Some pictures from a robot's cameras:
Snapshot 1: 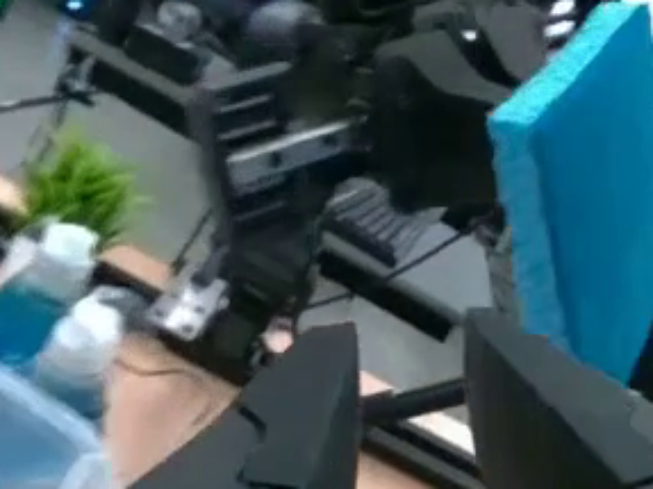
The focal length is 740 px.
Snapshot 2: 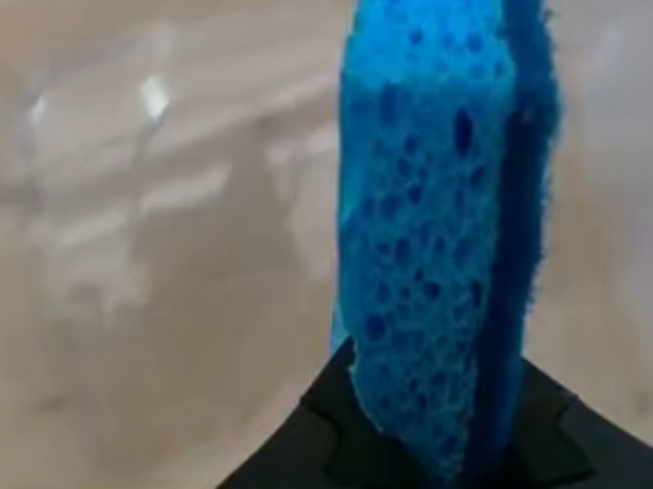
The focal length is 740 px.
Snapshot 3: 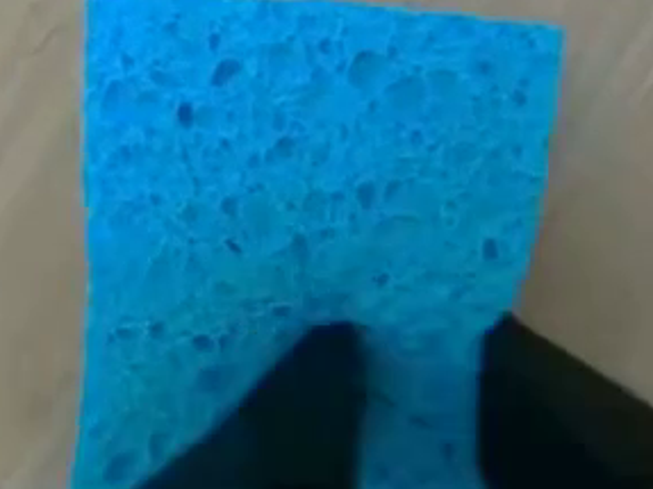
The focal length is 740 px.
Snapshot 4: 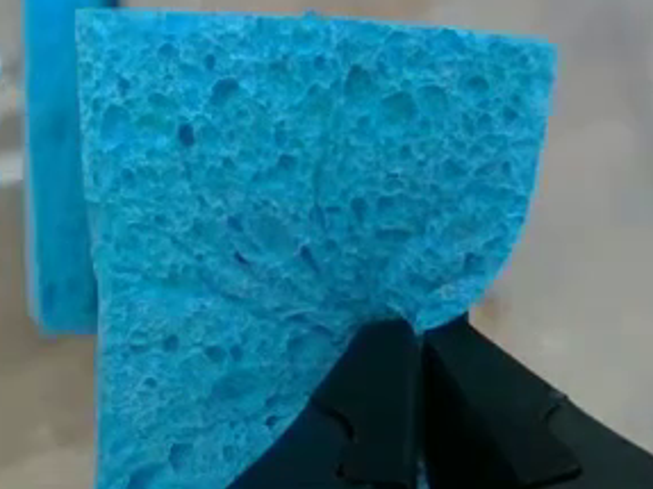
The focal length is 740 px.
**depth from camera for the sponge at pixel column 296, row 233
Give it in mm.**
roughly 101 millimetres

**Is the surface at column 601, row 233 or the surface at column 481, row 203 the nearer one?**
the surface at column 481, row 203

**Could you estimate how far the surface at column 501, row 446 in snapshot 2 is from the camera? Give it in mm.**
roughly 69 millimetres

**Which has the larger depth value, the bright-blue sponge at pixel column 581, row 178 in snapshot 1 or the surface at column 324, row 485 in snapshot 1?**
the bright-blue sponge at pixel column 581, row 178 in snapshot 1

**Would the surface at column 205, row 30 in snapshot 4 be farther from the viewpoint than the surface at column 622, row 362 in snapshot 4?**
no

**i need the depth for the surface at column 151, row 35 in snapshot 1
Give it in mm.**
roughly 1146 millimetres

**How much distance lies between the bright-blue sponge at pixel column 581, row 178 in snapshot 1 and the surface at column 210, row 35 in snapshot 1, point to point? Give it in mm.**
roughly 1164 millimetres

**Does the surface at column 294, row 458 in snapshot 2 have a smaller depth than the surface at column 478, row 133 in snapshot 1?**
yes

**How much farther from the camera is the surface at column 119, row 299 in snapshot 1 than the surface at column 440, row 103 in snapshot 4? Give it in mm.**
656 millimetres

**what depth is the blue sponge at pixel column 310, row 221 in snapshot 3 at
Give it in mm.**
roughly 90 millimetres

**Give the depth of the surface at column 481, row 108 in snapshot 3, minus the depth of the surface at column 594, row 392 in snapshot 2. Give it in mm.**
-150 millimetres

